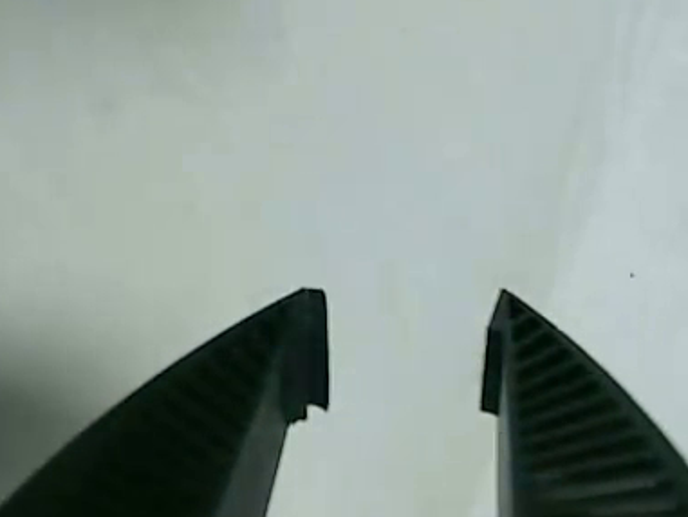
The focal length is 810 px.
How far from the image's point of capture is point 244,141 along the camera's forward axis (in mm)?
206

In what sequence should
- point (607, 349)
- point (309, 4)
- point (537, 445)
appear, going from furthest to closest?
point (607, 349), point (309, 4), point (537, 445)

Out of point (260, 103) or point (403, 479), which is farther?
point (403, 479)

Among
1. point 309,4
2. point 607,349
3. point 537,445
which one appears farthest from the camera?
point 607,349

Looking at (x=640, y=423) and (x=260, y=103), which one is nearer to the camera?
(x=640, y=423)

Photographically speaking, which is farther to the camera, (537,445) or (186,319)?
(186,319)

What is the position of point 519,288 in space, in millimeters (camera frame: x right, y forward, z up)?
(47, 220, -8)

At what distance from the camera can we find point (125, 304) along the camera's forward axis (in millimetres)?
218

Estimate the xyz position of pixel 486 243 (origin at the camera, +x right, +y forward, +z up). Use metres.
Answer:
(0.038, 0.216, 0.004)

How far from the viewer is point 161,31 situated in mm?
197

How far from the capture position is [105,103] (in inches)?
7.95

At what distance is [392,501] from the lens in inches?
9.39

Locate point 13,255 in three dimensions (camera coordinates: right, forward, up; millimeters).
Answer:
(-85, 214, 1)

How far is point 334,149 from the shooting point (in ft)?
0.678

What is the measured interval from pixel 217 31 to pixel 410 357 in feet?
0.328

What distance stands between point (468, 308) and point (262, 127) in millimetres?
74

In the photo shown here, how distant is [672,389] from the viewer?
0.230m

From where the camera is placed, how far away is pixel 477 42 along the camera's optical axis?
7.86 inches

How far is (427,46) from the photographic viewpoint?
0.200 meters

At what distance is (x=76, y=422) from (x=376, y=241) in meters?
0.096

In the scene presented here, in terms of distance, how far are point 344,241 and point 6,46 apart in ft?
0.313

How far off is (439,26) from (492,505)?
13.7 centimetres

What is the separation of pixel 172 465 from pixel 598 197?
0.496 ft
